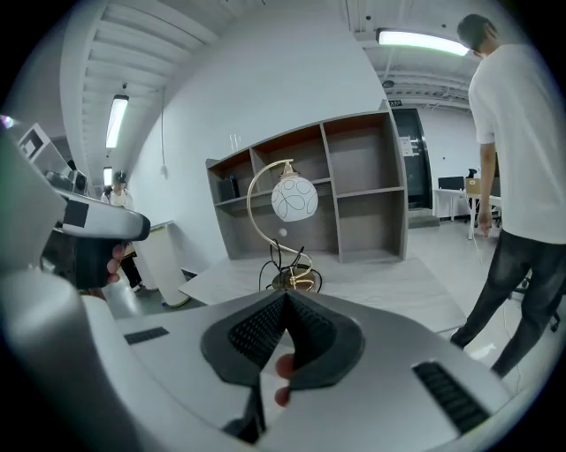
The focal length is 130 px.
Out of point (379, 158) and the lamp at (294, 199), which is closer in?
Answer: lamp at (294, 199)
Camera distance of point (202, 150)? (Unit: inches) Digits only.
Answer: 31.3
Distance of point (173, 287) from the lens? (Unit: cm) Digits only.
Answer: 95.3
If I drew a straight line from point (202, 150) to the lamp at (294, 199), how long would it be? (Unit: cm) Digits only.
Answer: 91.3
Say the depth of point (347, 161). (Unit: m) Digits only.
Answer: 0.489
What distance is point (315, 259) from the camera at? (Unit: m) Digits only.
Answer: 0.559
